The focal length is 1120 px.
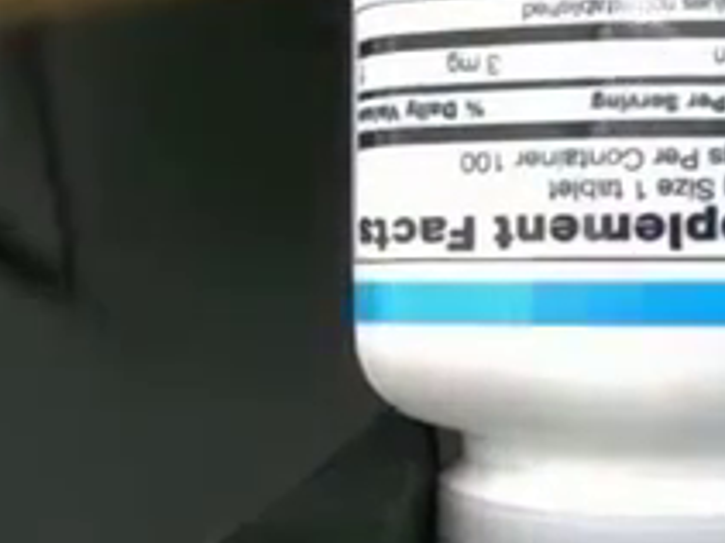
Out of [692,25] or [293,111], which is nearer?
[692,25]

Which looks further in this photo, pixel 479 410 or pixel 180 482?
pixel 180 482

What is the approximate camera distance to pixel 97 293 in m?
0.314

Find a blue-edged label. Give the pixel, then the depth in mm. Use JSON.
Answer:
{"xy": [651, 18], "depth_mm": 77}

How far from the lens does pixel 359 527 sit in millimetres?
80

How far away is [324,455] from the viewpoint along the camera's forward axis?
0.298 meters

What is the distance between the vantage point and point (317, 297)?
30.7 cm

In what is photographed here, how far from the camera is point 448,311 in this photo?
0.084m

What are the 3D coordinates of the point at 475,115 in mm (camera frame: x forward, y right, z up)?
(82, 9, 12)

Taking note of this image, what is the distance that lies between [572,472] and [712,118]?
29 millimetres

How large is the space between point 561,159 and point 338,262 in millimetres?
230

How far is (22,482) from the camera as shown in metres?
0.305

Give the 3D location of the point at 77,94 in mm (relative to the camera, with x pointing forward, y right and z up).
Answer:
(327, -77, 50)

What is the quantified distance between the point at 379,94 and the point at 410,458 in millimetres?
30

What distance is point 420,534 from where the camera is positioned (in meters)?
0.088

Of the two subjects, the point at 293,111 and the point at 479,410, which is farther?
the point at 293,111

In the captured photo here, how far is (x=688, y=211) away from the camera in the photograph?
7.7cm
